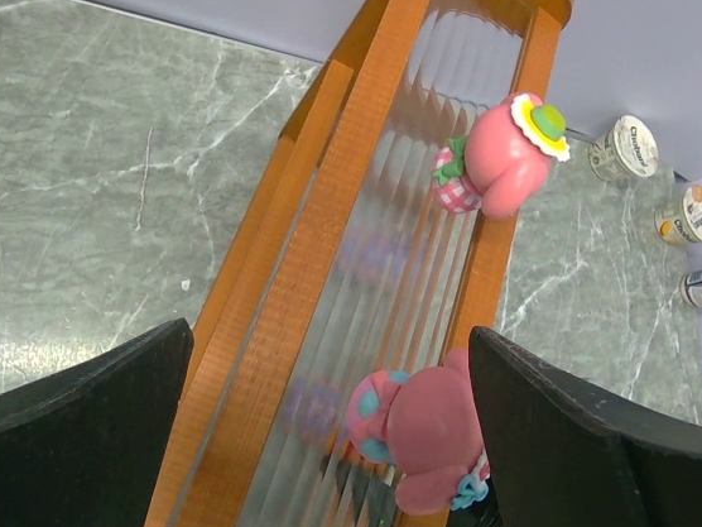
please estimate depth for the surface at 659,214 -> Roughly 788 mm from the viewpoint.
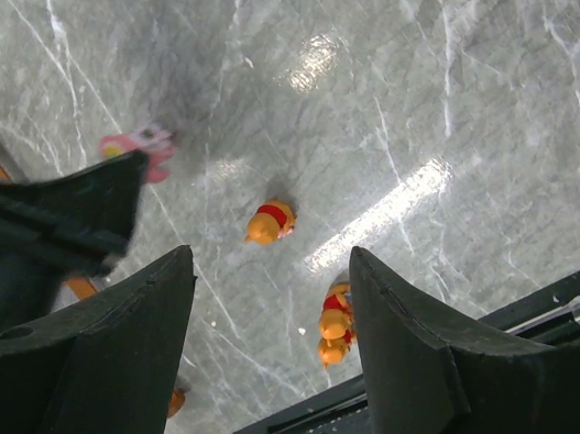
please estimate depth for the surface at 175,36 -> Roughly 337 mm from the viewpoint.
